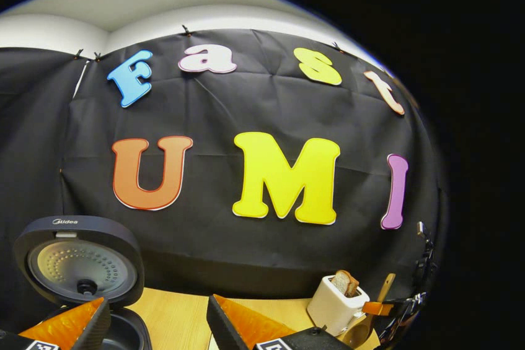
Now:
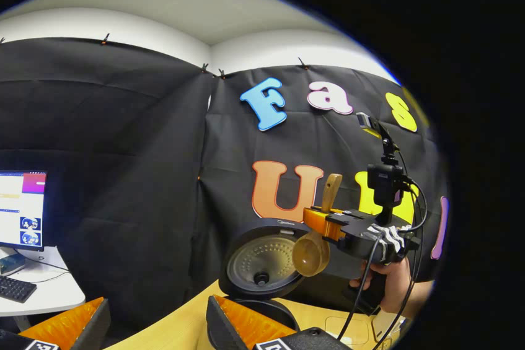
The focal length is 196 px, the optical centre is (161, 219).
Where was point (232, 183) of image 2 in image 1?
[92, 170]
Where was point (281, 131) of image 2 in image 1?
[145, 104]
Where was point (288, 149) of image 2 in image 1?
[153, 122]
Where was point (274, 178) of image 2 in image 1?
[135, 156]
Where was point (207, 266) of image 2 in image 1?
hidden
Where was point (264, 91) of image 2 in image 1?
[132, 66]
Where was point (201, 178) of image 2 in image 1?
[63, 170]
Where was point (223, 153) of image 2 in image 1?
[83, 140]
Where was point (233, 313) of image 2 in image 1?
on the gripper
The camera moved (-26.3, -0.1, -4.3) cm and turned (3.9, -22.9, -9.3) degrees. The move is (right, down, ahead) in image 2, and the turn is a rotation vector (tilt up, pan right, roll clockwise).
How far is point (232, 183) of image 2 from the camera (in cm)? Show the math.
Same point in image 1: (92, 170)
Lens distortion: too large to triangulate
Depth: about 85.5 cm
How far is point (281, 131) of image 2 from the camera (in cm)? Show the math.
Same point in image 1: (145, 104)
Lens distortion: too large to triangulate
Depth: about 67.5 cm
